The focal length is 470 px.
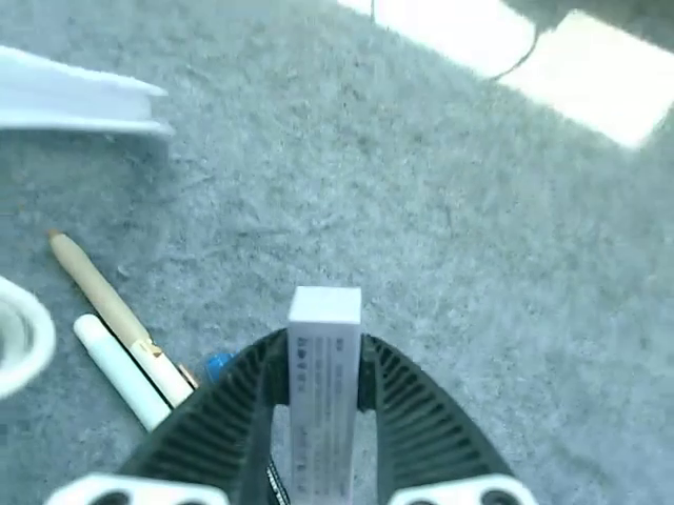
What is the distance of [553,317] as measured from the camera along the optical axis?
23.7 centimetres

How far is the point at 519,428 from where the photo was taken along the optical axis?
22.4 cm

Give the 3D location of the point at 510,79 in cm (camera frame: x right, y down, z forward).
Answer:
(8.9, -9.6, 26.4)

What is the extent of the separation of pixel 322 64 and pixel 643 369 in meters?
0.227

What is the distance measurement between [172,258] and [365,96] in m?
0.132

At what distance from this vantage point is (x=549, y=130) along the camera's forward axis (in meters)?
0.259

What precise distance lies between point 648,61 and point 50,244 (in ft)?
1.102

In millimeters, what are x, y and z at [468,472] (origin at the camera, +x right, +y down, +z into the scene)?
(20, 37, 80)

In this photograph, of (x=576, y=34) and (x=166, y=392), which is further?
(x=576, y=34)

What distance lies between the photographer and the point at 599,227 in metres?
0.249

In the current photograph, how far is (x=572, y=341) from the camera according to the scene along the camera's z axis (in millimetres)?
235

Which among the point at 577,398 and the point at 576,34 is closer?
the point at 577,398

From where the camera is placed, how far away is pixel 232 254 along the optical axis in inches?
9.21

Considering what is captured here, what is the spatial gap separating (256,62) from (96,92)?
0.084m

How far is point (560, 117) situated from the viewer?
261 millimetres

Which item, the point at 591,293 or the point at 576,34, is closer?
the point at 591,293

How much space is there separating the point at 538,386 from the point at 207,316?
162 millimetres

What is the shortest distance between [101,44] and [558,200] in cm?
25.6

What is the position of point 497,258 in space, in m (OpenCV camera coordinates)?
(0.076, 0.003, 0.242)

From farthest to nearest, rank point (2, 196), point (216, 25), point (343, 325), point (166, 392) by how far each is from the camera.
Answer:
1. point (216, 25)
2. point (2, 196)
3. point (166, 392)
4. point (343, 325)

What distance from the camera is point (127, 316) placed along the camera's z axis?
221mm

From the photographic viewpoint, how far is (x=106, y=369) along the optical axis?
21.3 cm

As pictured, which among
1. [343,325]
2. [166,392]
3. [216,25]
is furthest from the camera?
[216,25]
